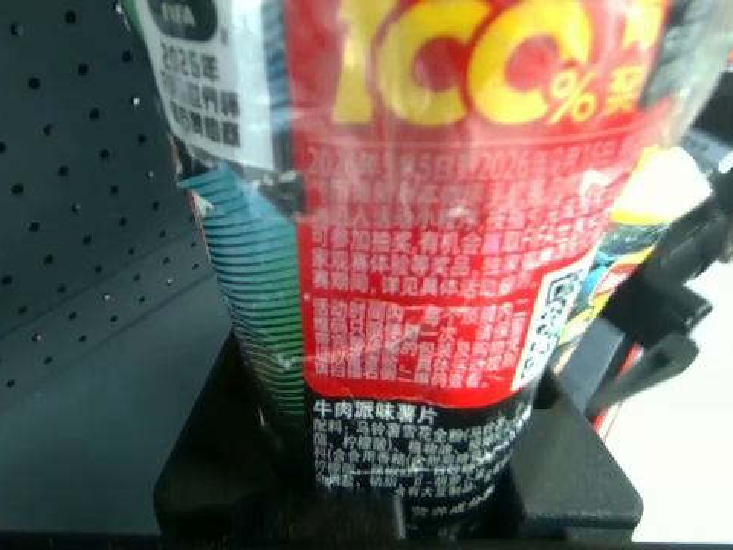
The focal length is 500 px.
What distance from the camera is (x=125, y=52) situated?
10.29 inches

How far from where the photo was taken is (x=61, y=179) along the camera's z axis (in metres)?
0.26

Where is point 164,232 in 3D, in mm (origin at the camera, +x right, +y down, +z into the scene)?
(-144, -30, 343)

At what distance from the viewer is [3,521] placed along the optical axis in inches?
10.09

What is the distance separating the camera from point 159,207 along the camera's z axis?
0.33 m

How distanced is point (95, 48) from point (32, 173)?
73 mm

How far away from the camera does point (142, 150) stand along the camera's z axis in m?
0.30

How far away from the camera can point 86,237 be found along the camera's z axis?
0.29m

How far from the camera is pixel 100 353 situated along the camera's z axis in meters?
0.33

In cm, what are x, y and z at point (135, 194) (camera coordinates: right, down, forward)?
(-14.8, -5.1, 30.7)

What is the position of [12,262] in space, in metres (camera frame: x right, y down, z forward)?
(-0.197, -0.007, 0.260)

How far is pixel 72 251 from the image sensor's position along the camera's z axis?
0.945 feet

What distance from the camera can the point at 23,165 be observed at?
0.24 metres
